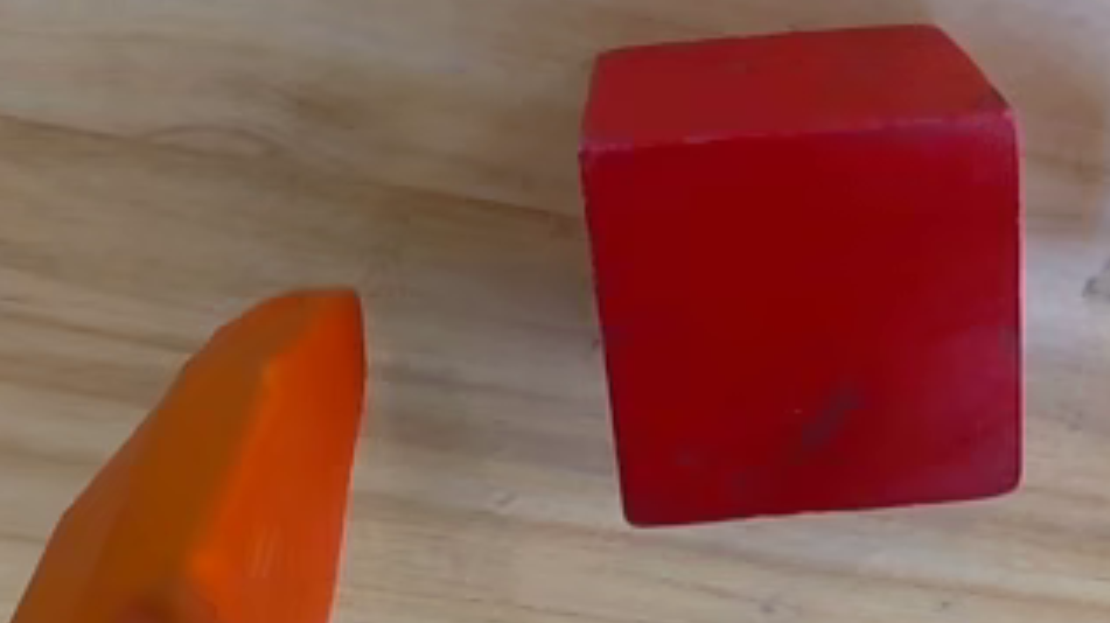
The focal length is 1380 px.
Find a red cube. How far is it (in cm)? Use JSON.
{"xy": [803, 190], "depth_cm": 12.4}
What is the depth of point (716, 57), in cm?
15.1
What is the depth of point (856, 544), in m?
0.186
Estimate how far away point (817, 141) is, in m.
0.123
